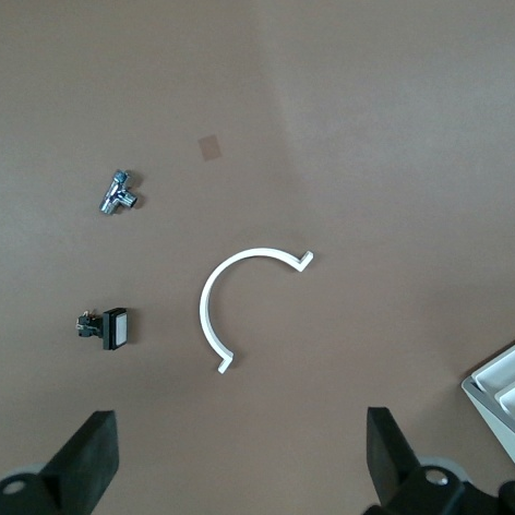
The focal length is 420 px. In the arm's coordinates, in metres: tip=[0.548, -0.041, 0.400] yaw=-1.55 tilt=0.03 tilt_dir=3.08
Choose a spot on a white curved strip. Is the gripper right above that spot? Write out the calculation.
White curved strip: at (300, 264)
Where the gripper would land: (264, 269)
Gap right in the image: about 0.048 m
Gap up in the image: about 0.008 m
Image right, in the arm's axes = (cos(yaw), sin(yaw)) = (cos(-1.55), sin(-1.55)) = (0.021, -1.000)
Image up, in the arm's axes = (-sin(yaw), cos(yaw)) = (1.000, 0.021)
Move = gap right * image right + gap up * image up = 0.048 * (0.021, -1.000) + 0.008 * (1.000, 0.021) = (0.009, -0.048) m
Goal = tip + move = (0.548, -0.041) + (0.009, -0.048) = (0.557, -0.089) m
Length of the move = sqrt(0.009^2 + (-0.048)^2) = 0.049 m
Lined up (within 0.02 m)? 0.049 >= 0.02, so no
